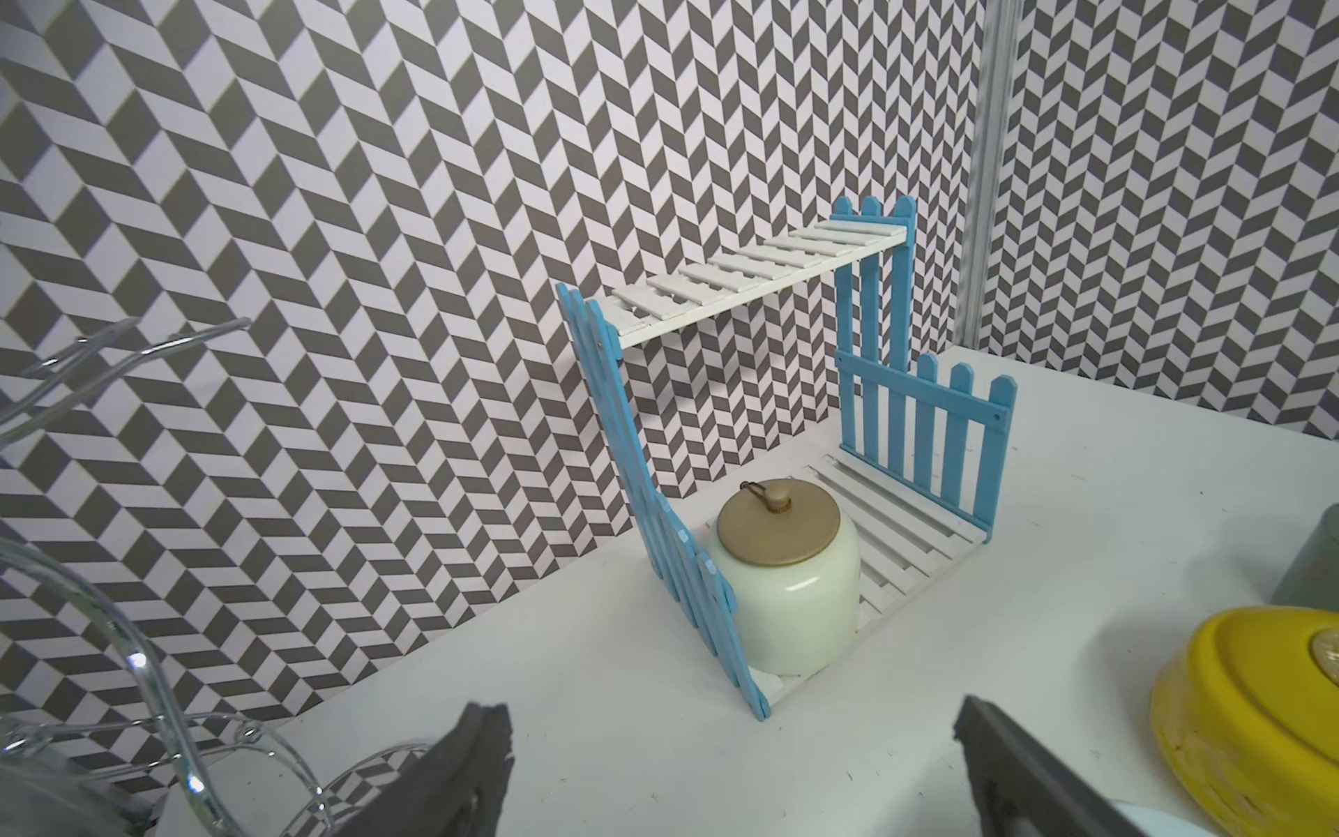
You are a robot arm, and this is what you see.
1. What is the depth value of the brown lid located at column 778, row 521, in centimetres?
Around 37.2 centimetres.
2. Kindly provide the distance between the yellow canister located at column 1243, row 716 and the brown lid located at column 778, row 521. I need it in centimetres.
Around 27.6 centimetres.
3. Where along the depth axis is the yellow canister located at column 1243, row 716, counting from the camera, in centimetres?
Around 25.2 centimetres.
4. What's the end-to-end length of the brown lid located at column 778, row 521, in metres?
Around 0.095 metres.
